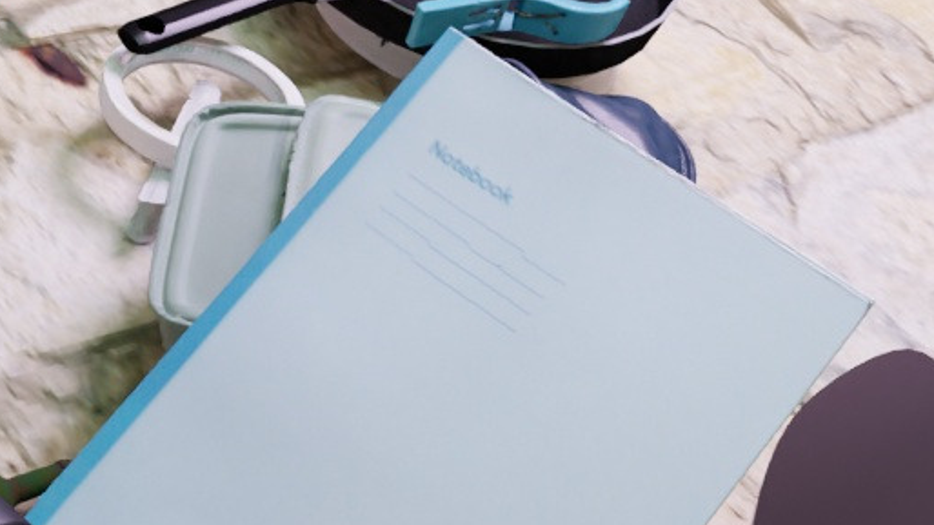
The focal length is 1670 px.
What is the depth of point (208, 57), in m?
0.739
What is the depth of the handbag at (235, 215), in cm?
64.6
